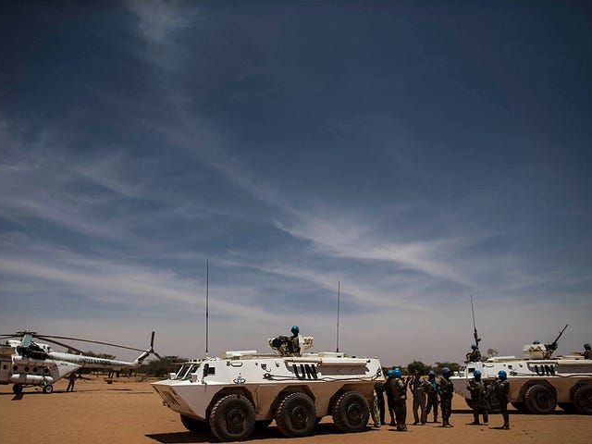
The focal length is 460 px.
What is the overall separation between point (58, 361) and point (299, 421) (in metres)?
21.1

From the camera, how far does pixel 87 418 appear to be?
14.6 m

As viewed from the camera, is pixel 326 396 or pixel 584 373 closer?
pixel 326 396

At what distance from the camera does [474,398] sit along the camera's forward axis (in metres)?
14.6

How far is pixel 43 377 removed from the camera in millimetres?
25794

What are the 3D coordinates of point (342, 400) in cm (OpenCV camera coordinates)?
(124, 482, 1256)

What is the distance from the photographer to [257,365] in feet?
38.8

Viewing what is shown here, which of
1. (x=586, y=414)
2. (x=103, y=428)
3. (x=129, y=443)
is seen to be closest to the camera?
(x=129, y=443)

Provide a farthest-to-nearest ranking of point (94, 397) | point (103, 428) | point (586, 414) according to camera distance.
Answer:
point (94, 397) → point (586, 414) → point (103, 428)

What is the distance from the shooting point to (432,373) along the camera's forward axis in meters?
14.6

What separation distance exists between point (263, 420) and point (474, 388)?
7034 mm

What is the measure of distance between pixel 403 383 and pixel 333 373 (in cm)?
244

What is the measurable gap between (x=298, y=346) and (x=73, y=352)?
22118mm

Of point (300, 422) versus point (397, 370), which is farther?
point (397, 370)

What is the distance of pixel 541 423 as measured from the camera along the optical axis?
1412 centimetres

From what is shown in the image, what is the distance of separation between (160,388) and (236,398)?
206cm

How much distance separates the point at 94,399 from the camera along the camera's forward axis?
22.5 meters

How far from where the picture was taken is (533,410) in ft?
53.2

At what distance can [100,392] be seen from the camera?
2725cm

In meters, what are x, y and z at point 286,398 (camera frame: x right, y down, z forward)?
(-0.26, 4.52, 11.83)

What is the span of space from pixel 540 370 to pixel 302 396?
31.6 feet

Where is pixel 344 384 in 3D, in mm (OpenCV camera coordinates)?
(1327, 4508, 12890)
